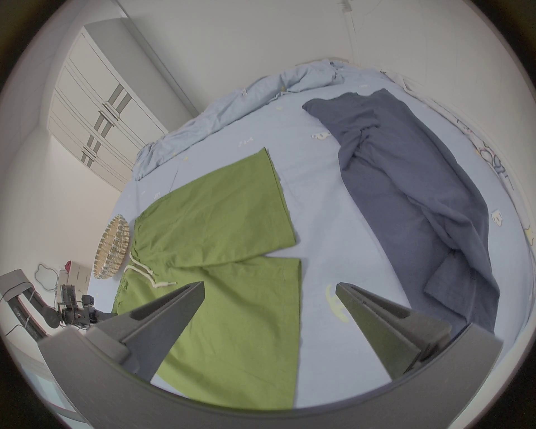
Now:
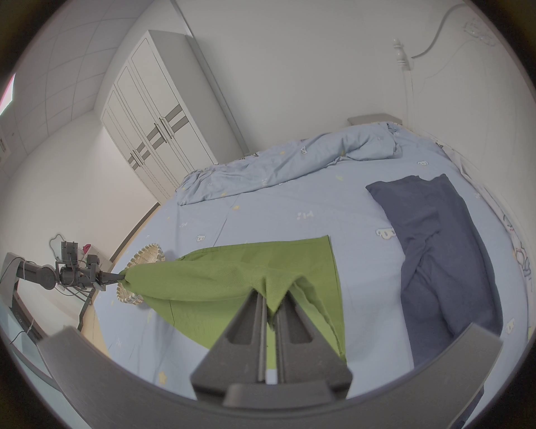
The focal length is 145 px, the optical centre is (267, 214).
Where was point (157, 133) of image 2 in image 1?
[103, 120]
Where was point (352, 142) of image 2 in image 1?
[291, 77]
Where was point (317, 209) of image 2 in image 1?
[257, 134]
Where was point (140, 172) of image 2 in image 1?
[95, 167]
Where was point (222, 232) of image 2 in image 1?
[174, 182]
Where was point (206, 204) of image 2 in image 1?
[160, 168]
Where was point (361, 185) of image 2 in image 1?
[298, 108]
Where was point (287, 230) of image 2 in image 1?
[230, 157]
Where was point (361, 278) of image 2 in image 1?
[299, 171]
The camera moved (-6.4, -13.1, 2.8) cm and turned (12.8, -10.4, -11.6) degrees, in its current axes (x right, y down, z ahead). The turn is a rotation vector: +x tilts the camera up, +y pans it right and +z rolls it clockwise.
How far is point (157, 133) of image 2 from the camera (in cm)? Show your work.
Match in image 1: (103, 120)
Lens distortion: too large to triangulate
Depth ~ 113.3 cm
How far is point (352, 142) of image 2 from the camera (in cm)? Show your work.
Match in image 1: (291, 77)
Lens distortion: too large to triangulate
Depth ~ 53.6 cm
